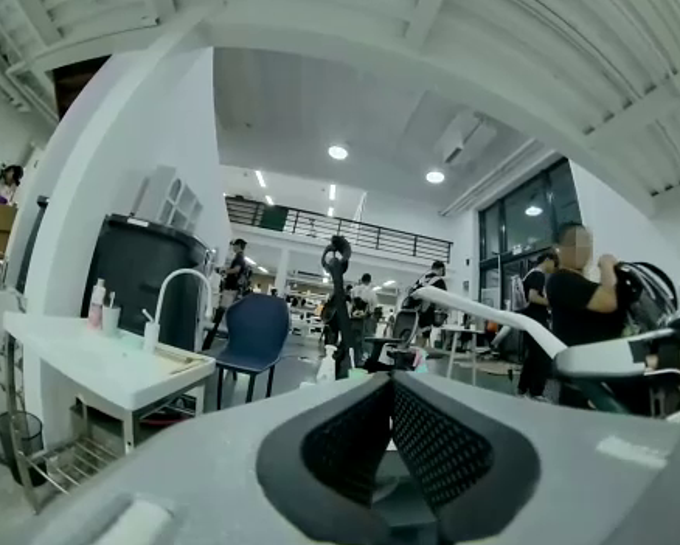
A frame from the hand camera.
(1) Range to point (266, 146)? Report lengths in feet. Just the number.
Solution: 16.8
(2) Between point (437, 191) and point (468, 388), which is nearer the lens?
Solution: point (468, 388)
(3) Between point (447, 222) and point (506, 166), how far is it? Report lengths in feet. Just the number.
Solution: 7.8
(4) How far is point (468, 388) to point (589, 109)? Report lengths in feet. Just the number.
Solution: 7.6
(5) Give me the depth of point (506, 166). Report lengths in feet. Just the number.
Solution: 12.3
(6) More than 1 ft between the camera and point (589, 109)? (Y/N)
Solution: Y.
